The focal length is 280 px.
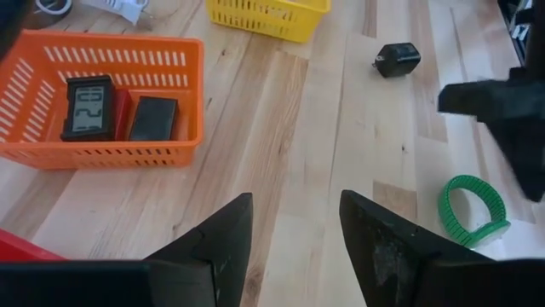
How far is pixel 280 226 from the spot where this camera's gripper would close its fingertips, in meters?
0.137

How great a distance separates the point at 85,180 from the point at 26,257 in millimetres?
89

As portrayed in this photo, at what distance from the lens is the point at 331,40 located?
374 millimetres

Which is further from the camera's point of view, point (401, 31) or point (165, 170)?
point (401, 31)

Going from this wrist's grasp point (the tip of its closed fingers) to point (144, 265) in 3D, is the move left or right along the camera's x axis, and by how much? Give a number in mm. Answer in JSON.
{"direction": "left", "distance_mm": 26}

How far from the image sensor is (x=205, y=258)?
0.188 ft

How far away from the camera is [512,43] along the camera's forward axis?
446 millimetres

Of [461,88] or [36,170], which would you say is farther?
[36,170]

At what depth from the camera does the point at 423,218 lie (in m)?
0.265

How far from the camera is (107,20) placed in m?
0.326

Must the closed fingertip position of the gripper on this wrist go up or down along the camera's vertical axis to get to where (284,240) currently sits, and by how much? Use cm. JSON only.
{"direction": "down", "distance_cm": 5.2}

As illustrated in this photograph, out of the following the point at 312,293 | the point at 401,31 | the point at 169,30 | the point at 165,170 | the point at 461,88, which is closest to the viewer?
the point at 461,88

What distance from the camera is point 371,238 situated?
80 mm

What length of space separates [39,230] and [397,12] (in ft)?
1.716

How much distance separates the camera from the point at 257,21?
1.100 ft

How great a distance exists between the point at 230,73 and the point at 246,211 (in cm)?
25.9

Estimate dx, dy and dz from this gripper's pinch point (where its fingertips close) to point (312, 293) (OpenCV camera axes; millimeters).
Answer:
(20, 90, 108)

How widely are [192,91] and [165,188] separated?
0.104m

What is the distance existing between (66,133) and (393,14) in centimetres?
45.9

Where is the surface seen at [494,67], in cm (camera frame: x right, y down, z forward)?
(32.7, -13.1, 40.5)

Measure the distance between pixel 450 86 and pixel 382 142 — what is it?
4.19 inches

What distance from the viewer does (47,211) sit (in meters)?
0.216

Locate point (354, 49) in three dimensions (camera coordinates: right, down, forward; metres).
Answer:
(0.109, -0.144, 0.372)

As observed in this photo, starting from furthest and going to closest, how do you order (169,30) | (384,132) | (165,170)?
1. (169,30)
2. (384,132)
3. (165,170)

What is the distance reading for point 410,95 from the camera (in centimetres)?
34.7

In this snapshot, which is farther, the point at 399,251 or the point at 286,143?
the point at 286,143

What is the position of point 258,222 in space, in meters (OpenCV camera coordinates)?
(-0.014, 0.057, 0.239)
